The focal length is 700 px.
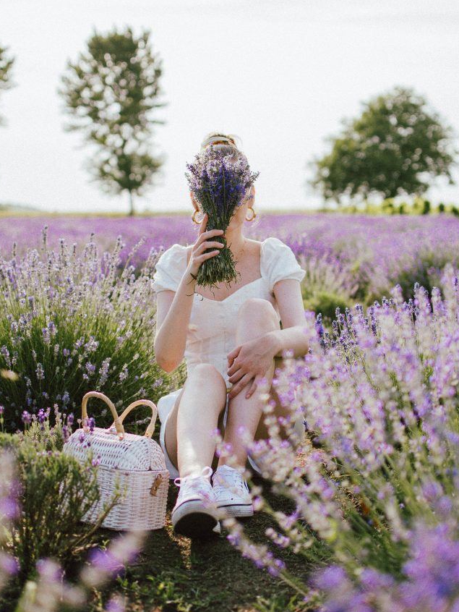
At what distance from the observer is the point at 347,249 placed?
8343mm

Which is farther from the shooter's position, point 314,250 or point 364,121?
point 364,121

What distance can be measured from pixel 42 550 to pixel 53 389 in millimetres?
1444

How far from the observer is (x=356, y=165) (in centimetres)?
4061

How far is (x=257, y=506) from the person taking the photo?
167 cm

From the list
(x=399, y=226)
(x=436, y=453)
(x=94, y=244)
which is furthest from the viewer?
(x=399, y=226)

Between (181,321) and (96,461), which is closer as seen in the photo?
(96,461)

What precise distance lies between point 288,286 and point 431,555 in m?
2.14

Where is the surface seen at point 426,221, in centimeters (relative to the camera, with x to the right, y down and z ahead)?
(345, -147, 1232)

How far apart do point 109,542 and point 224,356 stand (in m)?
1.06

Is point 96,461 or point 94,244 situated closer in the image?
point 96,461

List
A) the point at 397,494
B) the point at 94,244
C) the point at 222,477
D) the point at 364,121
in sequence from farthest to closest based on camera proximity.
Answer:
the point at 364,121, the point at 94,244, the point at 222,477, the point at 397,494

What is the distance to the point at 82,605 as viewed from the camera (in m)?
1.91

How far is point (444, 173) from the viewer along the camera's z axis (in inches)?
1644

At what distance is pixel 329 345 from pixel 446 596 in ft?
8.71

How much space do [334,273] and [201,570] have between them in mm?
5505

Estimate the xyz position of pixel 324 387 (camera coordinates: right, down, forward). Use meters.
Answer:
(0.35, 0.30, 2.58)

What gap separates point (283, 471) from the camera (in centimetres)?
165

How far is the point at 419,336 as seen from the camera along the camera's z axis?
2175 mm

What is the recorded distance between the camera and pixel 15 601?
1.89 metres

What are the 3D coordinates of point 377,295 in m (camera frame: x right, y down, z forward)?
(1.40, -0.10, 6.63)

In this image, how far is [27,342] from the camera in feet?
11.2

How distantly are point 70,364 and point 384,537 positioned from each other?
2078 millimetres
